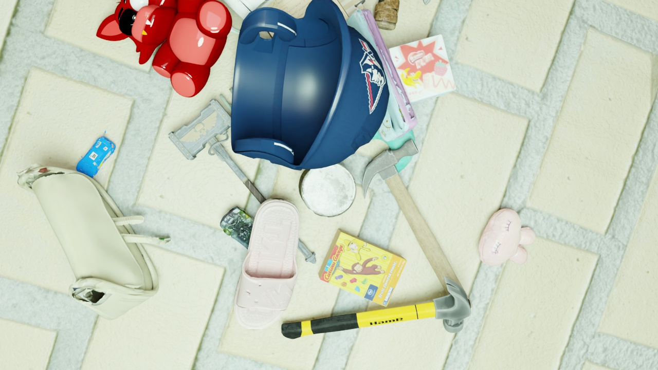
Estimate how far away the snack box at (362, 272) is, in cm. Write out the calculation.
Opposite edges: (327, 253), (396, 283)
Real span across the line of sight: about 13.2 cm
Span in the image = sqrt((396 - 327)^2 + (283 - 253)^2) = 75 px
Focal length: about 470 px
Depth = focal length * real span / span in the image = 470 * 13.2 / 75 = 82.7 cm
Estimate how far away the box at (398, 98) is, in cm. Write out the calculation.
Opposite edges: (363, 9), (401, 136)
Real span across the line of sight: about 21.6 cm
Span in the image = sqrt((401 - 363)^2 + (136 - 9)^2) = 133 px
Depth = focal length * real span / span in the image = 470 * 21.6 / 133 = 76.3 cm
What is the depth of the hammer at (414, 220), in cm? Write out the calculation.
Opposite edges: (403, 144), (451, 292)
Real span across the line of sight: about 27.5 cm
Span in the image = sqrt((451 - 403)^2 + (292 - 144)^2) = 156 px
Depth = focal length * real span / span in the image = 470 * 27.5 / 156 = 82.9 cm
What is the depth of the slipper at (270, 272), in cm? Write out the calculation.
Opposite edges: (285, 200), (253, 329)
Real span across the line of sight: about 21.9 cm
Span in the image = sqrt((285 - 253)^2 + (329 - 200)^2) = 133 px
Depth = focal length * real span / span in the image = 470 * 21.9 / 133 = 77.4 cm
